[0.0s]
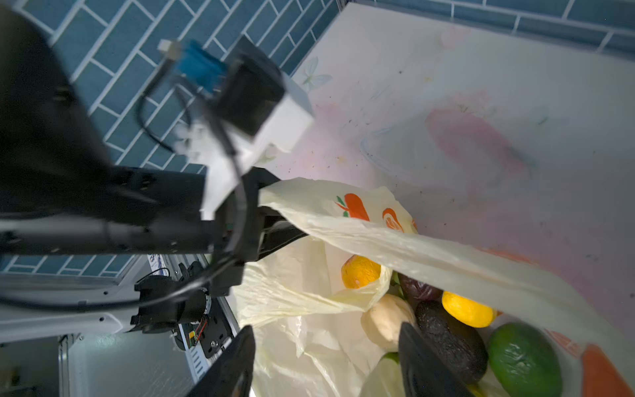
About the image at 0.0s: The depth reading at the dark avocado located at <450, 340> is 25.9 cm.
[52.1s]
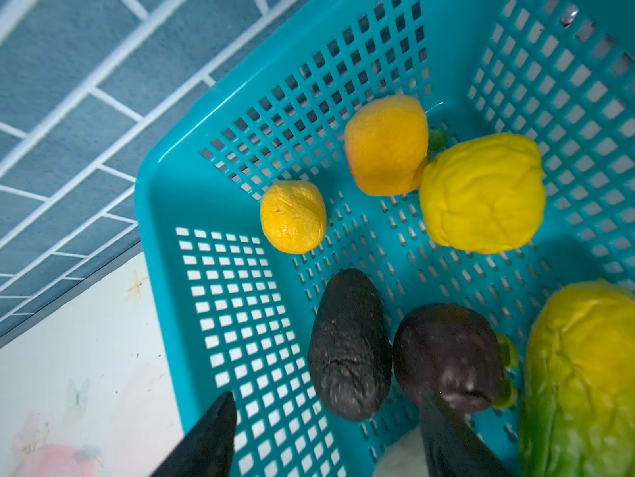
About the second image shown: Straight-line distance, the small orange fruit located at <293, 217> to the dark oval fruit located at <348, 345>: 9.3 cm.
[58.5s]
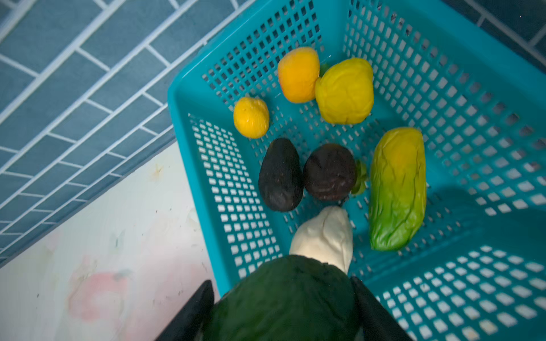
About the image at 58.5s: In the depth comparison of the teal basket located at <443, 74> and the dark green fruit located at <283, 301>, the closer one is the dark green fruit.
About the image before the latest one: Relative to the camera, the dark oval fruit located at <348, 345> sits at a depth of 16.4 cm.
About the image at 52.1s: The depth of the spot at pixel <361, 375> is 15.8 cm.
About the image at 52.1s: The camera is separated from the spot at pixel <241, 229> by 23.5 cm.
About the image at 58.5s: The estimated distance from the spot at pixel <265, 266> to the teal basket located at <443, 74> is 20.7 cm.
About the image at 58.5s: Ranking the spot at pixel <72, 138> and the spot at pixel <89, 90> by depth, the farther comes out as the spot at pixel <72, 138>.
